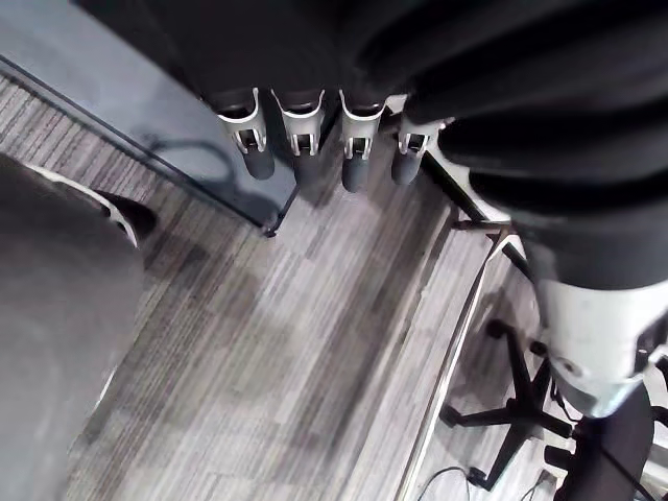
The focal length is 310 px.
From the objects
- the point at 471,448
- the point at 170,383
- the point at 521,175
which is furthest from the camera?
the point at 471,448

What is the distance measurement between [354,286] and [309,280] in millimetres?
121

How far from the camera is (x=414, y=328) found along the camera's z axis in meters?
0.881

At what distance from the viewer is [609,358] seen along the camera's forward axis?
0.110 m

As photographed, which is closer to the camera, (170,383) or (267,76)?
(267,76)

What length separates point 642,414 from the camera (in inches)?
32.54

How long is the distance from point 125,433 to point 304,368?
340 mm

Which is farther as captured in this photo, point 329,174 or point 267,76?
point 329,174

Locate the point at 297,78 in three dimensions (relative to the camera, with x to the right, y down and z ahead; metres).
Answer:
(-0.011, -0.044, 0.077)

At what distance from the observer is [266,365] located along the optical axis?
2.208 feet

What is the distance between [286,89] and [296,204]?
2.008 feet

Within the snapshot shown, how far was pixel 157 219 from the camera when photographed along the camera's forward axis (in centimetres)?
55.6

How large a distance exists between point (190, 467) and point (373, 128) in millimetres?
723

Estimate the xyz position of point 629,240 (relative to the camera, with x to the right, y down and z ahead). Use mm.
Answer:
(72, -5, 80)

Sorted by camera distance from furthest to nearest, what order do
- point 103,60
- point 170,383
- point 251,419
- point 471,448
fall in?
point 471,448, point 251,419, point 170,383, point 103,60

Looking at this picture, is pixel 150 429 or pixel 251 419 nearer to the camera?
pixel 150 429

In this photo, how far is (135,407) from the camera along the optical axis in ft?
1.826

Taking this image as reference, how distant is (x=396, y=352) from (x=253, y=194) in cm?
58.0

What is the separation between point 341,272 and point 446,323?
395 millimetres

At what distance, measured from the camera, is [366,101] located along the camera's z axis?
10.3cm

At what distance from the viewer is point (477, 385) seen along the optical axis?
3.411ft

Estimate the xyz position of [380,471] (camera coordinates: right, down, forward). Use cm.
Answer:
(10.0, 56.7, 85.6)

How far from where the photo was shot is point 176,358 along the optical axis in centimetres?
58.6
